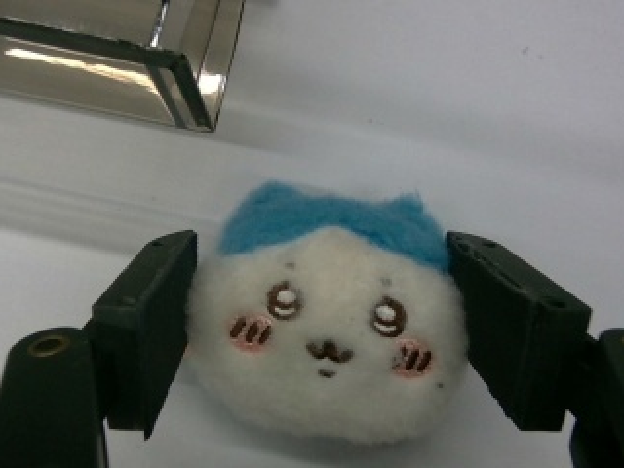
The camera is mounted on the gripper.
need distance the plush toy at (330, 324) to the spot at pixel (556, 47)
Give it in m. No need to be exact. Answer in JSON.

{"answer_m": 0.13}

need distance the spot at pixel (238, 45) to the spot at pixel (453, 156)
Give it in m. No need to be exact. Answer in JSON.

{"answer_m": 0.08}

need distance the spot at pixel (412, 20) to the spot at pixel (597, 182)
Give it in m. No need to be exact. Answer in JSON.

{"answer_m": 0.08}

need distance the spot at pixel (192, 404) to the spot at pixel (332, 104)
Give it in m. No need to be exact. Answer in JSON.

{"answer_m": 0.10}

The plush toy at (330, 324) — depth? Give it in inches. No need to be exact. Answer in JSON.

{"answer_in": 3}

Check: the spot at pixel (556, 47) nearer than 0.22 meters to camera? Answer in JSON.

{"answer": true}

